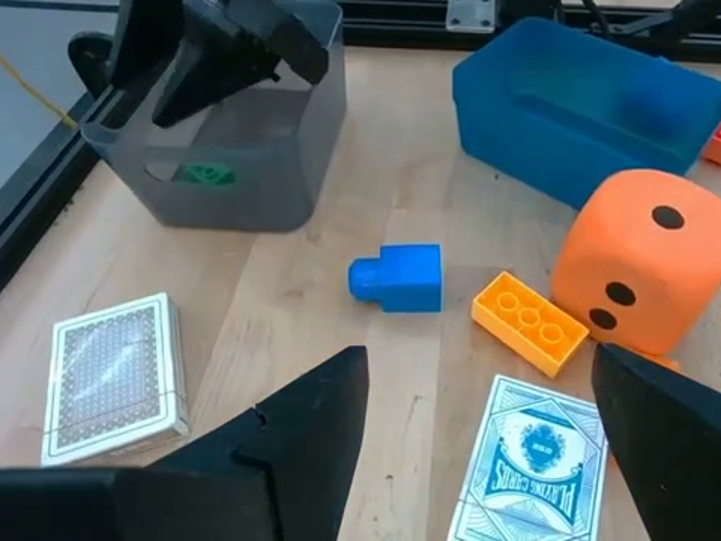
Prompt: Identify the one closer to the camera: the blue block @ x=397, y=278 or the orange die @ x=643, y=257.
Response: The nearer one is the orange die.

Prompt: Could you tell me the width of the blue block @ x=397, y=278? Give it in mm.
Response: Just about 59 millimeters.

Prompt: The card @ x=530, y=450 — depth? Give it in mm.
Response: Estimated at 248 millimeters.

